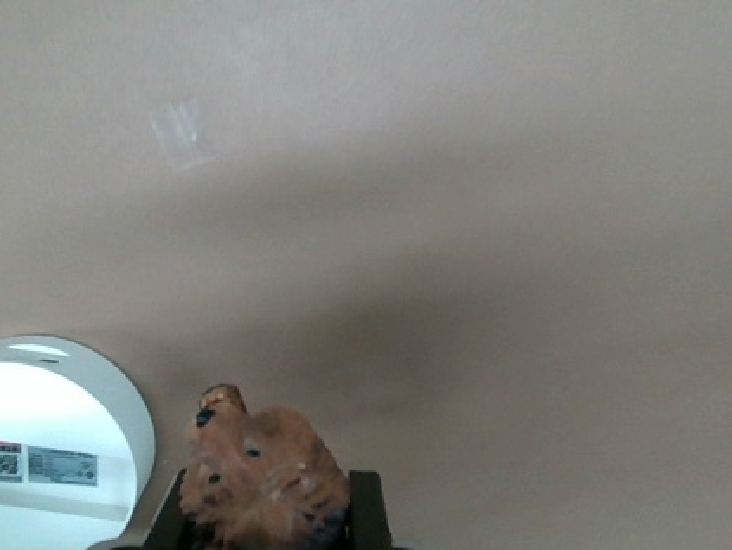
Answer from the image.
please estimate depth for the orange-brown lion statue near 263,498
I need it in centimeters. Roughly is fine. 13 cm
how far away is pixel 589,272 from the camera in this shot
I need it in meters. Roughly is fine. 0.34 m
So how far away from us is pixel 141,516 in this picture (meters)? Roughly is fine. 0.36 m
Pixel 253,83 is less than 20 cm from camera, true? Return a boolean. false
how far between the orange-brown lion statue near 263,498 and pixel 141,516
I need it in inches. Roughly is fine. 11 in
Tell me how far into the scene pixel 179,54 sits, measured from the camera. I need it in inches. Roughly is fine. 12 in
